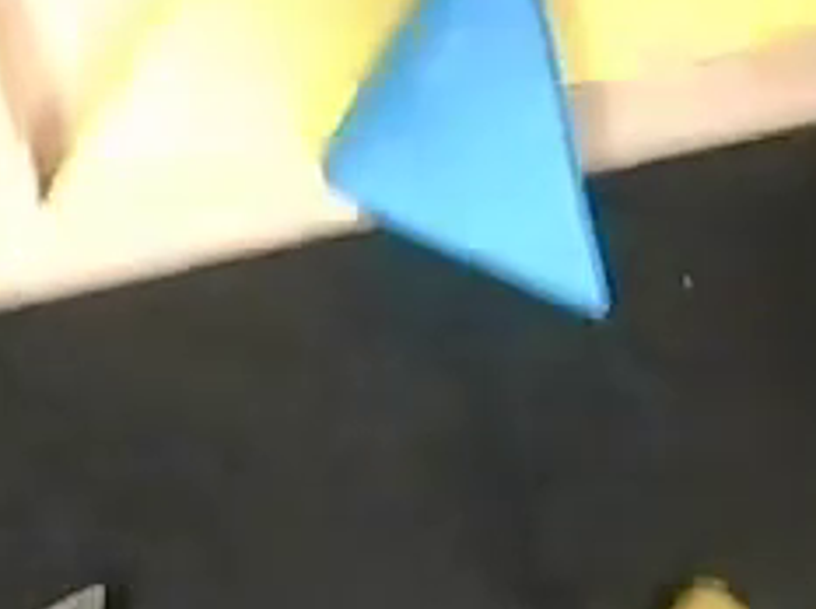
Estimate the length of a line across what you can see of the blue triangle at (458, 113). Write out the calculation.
Physical size ≈ 2.4 cm
Edge pixels: (329, 142), (565, 90)
Size in pixels = √((565 − 329)² + (142 − 90)²) = 242 px
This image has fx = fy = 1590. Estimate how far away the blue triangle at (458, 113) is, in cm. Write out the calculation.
Depth = focal length × physical size ÷ size in pixels = 1590 × 2.4 ÷ 242 = 15.8 cm
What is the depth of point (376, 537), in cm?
19.6
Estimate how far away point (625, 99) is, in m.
0.17
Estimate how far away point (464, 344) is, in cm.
18.4
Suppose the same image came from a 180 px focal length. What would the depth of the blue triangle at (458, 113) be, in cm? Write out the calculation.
Depth = focal length × physical size ÷ size in pixels = 180 × 2.4 ÷ 242 = 1.8 cm
